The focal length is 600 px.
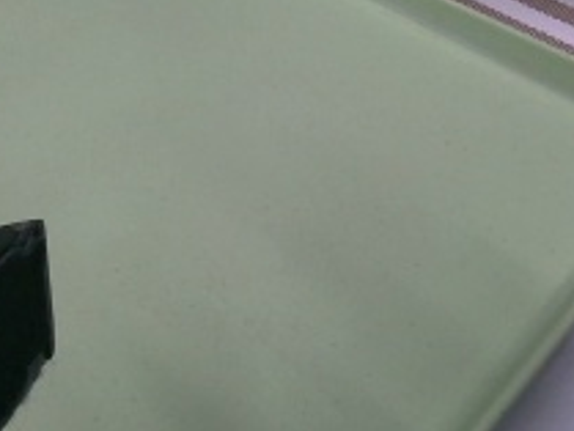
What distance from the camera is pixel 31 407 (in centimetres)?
14.6

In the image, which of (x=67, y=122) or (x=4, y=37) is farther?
(x=4, y=37)

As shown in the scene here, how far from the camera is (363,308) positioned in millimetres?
158

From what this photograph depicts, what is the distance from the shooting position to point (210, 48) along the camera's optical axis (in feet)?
0.745

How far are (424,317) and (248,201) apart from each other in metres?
0.062

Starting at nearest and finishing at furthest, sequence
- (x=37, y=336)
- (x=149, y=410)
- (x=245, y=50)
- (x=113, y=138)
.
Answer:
1. (x=37, y=336)
2. (x=149, y=410)
3. (x=113, y=138)
4. (x=245, y=50)

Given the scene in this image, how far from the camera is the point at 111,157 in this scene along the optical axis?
195 mm

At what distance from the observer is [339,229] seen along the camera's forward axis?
0.569ft

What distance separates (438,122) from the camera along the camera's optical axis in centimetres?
19.7

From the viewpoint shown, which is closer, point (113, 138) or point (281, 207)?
point (281, 207)

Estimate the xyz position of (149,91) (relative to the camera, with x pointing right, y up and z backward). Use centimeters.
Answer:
(-5.0, 4.5, -21.4)

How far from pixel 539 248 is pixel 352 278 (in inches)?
2.08

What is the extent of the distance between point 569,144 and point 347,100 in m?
0.073

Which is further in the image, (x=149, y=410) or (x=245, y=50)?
(x=245, y=50)

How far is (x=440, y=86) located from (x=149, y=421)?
14.3cm

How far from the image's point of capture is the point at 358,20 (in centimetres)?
23.2

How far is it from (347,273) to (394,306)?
1.6cm

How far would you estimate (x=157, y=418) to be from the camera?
143mm

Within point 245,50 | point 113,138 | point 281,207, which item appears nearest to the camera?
point 281,207

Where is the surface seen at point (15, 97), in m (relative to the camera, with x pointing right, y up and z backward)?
(-0.100, 0.043, -0.216)

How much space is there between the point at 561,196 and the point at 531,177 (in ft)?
0.034

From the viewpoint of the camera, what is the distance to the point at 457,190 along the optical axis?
0.180m

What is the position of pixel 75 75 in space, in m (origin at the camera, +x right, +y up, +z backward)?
(-0.080, 0.053, -0.222)
